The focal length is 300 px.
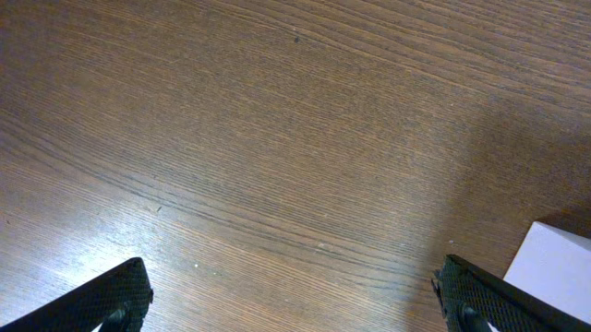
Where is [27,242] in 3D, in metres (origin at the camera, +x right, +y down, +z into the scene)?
(-0.261, 0.073, 0.288)

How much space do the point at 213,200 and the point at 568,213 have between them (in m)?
0.268

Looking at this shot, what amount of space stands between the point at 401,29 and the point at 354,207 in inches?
5.30

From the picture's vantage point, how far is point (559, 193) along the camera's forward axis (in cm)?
21.2

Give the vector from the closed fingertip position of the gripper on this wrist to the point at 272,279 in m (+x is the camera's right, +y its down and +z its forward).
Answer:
(-0.019, 0.063, 0.160)

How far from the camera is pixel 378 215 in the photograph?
233mm

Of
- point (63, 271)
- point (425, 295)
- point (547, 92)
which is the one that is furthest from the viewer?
point (63, 271)

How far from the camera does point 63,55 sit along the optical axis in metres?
0.252

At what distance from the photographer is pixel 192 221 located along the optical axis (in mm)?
258

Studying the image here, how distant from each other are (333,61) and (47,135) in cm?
26.0

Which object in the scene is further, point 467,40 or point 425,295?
point 425,295

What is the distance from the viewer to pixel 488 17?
201 millimetres

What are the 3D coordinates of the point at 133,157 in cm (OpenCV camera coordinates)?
(-14.0, -0.8, 25.7)

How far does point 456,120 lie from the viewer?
214 mm

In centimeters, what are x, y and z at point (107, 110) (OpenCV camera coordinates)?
(-16.1, -4.8, 25.4)

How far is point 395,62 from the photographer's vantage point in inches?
8.44

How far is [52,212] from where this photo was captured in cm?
27.8

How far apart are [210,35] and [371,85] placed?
0.425ft

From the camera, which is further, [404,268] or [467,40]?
[404,268]

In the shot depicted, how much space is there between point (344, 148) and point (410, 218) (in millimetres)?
74

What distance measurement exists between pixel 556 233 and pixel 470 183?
0.058 metres

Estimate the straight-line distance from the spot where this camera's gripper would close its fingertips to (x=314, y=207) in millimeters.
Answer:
146

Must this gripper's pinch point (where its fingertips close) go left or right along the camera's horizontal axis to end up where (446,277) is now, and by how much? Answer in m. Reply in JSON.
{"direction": "right", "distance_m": 0.047}

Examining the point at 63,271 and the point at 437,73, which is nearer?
the point at 437,73

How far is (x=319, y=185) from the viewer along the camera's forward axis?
0.237 metres

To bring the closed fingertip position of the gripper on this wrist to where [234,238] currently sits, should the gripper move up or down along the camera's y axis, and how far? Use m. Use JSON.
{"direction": "down", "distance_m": 0.027}

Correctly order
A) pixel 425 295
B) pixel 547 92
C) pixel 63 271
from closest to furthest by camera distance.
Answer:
pixel 547 92, pixel 425 295, pixel 63 271
